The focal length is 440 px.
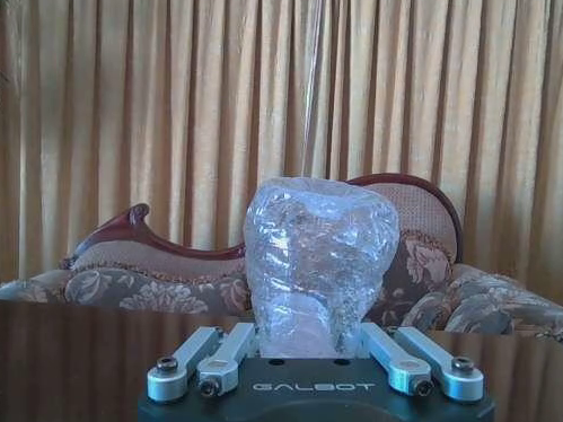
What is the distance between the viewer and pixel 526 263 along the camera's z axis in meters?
2.366

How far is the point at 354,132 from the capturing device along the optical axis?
7.880 feet

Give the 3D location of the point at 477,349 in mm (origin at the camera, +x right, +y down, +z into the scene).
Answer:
(276, 195, 617)

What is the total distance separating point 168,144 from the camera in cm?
242.5

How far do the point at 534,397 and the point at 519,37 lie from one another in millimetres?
2398

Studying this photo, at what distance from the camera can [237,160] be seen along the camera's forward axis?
239.7 centimetres

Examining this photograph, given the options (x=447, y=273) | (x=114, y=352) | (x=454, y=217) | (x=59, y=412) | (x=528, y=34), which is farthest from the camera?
(x=528, y=34)

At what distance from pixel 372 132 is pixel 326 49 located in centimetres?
50.7

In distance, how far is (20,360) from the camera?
1.639 ft

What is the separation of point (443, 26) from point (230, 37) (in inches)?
44.67

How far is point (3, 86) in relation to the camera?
2415 millimetres

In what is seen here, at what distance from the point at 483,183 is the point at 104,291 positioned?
1961 millimetres

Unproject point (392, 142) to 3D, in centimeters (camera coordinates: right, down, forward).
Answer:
(59.9, -36.9, 240.1)

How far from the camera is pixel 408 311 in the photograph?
4.871 ft

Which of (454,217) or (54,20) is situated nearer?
(454,217)

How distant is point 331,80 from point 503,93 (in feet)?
3.023

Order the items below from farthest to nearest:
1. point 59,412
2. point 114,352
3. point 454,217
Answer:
point 454,217
point 114,352
point 59,412

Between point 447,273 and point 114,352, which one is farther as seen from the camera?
point 447,273

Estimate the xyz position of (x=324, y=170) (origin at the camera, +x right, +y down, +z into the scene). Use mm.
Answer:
(226, -211, 2336)

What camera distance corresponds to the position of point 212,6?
92.74 inches

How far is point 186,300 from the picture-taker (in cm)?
162.8

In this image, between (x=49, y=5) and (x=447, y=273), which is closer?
(x=447, y=273)

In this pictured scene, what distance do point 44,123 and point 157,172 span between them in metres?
0.687
